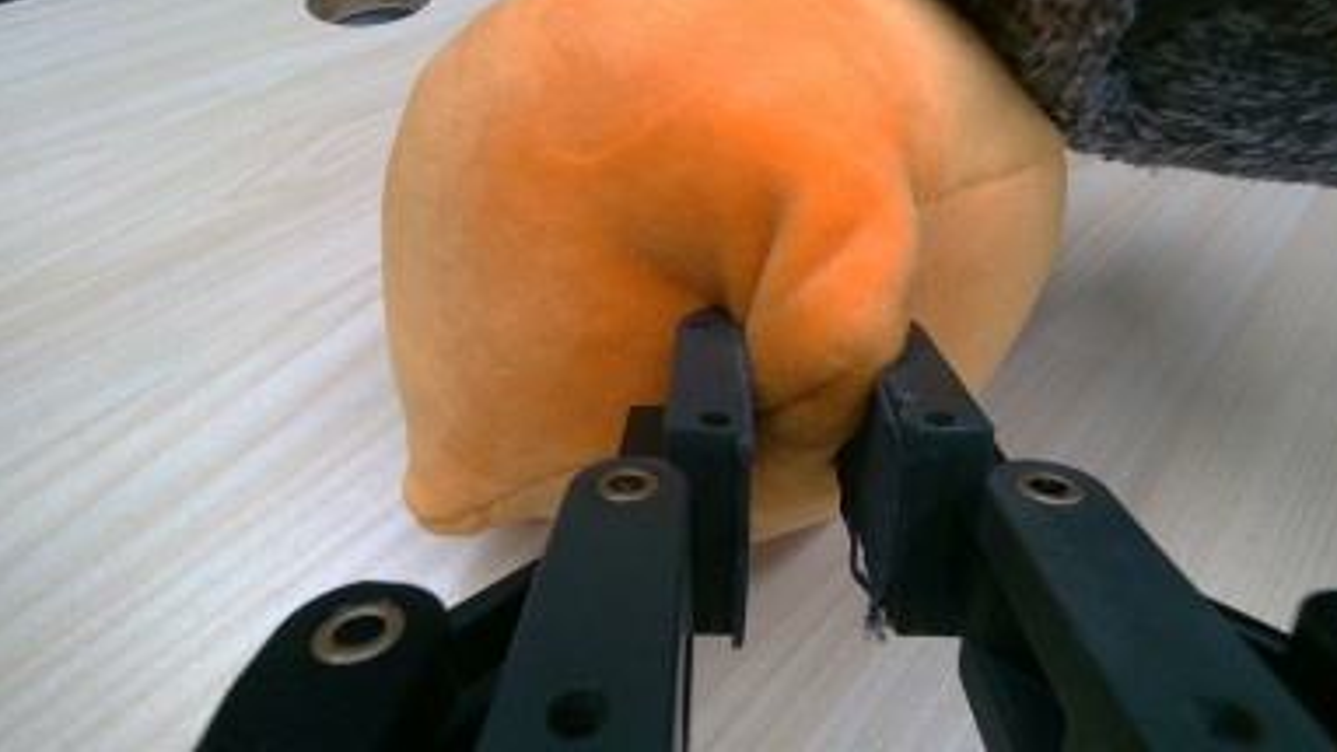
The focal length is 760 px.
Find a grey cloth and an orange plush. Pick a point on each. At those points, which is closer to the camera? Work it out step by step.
Grey cloth: pixel (1212, 33), depth: about 12.5 cm
Orange plush: pixel (687, 138), depth: about 8.5 cm
Compare the depths: 8.5 < 12.5
Closer: orange plush
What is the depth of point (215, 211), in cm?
22.4
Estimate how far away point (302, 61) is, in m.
0.277
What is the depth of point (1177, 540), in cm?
17.4
